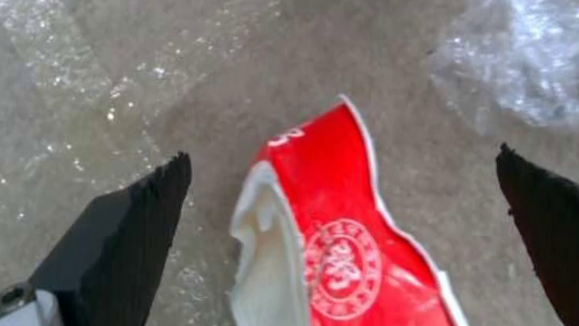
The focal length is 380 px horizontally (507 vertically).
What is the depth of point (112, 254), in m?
0.080
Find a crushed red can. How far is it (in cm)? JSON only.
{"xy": [350, 317], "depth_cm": 17.7}
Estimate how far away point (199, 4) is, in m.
0.303
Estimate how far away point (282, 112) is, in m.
0.265
